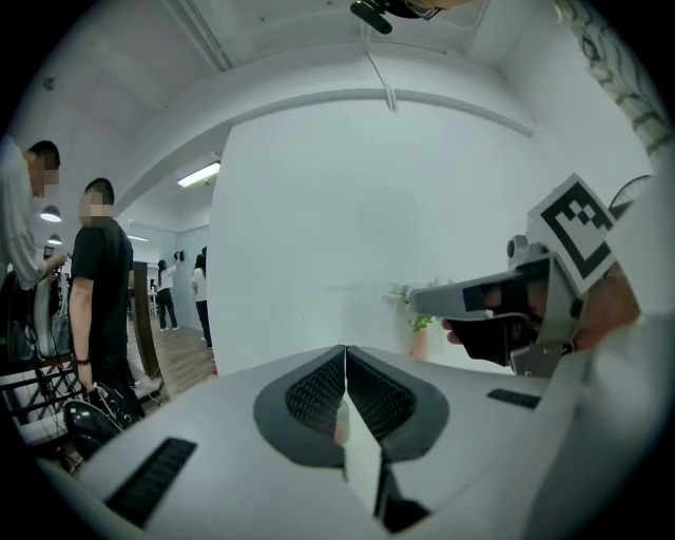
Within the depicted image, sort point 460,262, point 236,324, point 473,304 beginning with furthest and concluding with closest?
point 236,324, point 460,262, point 473,304

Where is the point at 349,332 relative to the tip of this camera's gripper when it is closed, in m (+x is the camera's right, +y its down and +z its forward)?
(0.031, 0.199, 0.492)

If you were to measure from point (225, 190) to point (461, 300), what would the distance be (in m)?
1.03

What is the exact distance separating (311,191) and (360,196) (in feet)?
0.69

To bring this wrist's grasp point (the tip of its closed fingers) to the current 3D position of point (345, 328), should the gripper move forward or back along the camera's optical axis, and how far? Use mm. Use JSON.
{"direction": "forward", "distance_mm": 495}

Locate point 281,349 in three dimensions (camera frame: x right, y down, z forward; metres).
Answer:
(-0.253, 0.350, 0.624)

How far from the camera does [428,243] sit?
584 mm

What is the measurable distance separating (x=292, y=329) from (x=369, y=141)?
0.92 m

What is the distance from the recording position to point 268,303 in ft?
2.10

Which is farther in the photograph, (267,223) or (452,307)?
(267,223)

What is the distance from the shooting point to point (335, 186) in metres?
0.64

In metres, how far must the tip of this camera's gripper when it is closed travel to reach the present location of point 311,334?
0.56

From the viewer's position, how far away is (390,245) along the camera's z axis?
60.0cm

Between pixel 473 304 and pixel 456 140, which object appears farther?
pixel 456 140

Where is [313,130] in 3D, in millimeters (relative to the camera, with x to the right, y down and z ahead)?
(-134, -719, 665)

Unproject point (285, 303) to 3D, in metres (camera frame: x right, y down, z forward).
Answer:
(-0.226, 0.143, 0.634)

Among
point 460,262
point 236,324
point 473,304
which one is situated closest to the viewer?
point 473,304

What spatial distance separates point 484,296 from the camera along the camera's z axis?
0.09 meters

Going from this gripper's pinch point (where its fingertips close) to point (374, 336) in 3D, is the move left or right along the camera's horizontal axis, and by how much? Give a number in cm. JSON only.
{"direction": "right", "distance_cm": 13.1}

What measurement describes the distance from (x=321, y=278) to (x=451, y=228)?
0.58 meters

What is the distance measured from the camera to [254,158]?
69.2 cm

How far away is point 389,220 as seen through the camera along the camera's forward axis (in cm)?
60.5

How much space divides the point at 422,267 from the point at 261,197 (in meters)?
0.77

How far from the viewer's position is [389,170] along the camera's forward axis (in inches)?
24.17

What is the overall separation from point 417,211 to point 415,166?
0.23m

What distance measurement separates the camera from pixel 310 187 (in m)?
0.65
